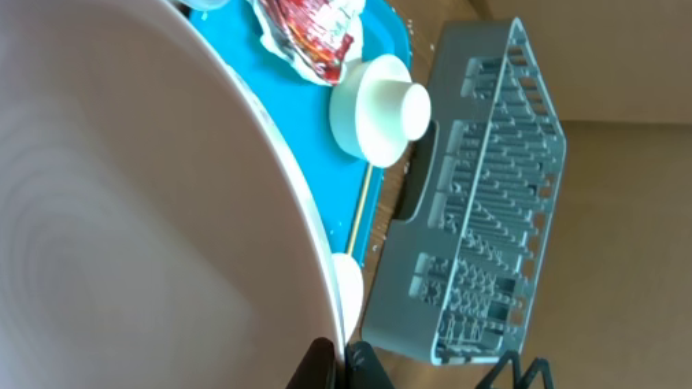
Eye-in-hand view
Operator: What's the distance from my viewpoint to point x=637, y=382?
(a) 52.5 inches
(b) 37.0 inches
Robot: (b)
Operator: Please report the distance between the lens and point x=129, y=295.
(a) 5.6 inches
(b) 2.0 inches
(c) 1.2 inches
(d) 3.3 inches
Robot: (a)
Operator: Report the point-to-point distance between point x=251, y=32 and point x=435, y=139.
(a) 6.9 inches
(b) 13.0 inches
Robot: (b)
Operator: What is the Euclidean distance between point x=585, y=214 and point x=182, y=340?
(a) 43.3 inches
(b) 25.8 inches
Robot: (a)
Operator: Taking point x=245, y=369 as the reference, how far behind it is point x=435, y=139 in depth?
(a) 19.8 inches
(b) 10.6 inches
Robot: (a)
